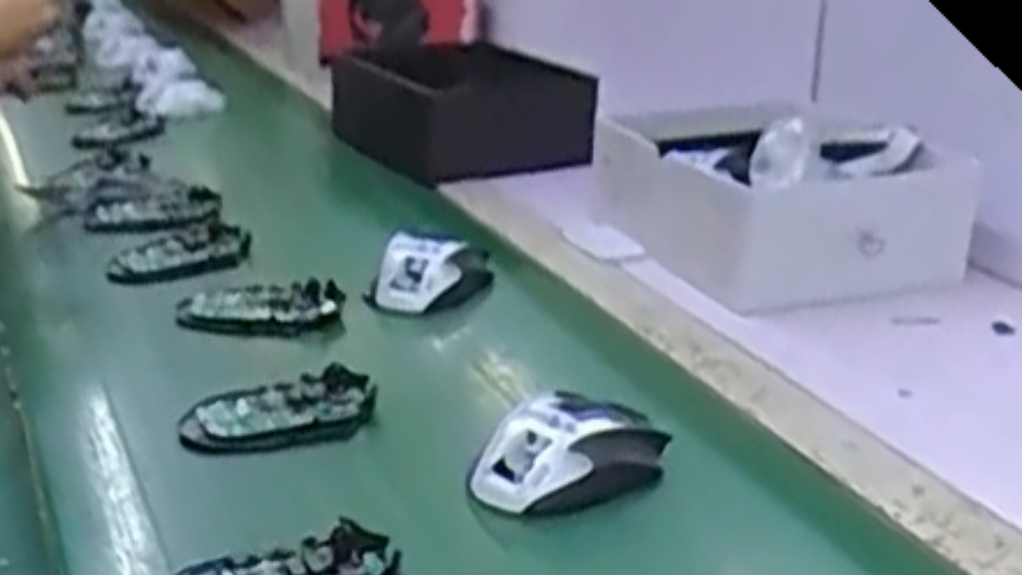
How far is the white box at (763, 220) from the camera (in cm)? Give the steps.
Opposite edges: (595, 216), (979, 193)
Physical size: about 29.6 cm
Size in the image = sqrt((979 - 595)^2 + (216 - 193)^2) = 385 px
Focal length: about 1350 px
Depth = focal length * physical size / size in the image = 1350 * 29.6 / 385 = 103.8 cm
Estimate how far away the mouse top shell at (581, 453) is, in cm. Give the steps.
Opposite edges: (469, 471), (662, 471)
Physical size: about 10.3 cm
Size in the image = 662 - 469 = 193 px
Depth = focal length * physical size / size in the image = 1350 * 10.3 / 193 = 72.0 cm
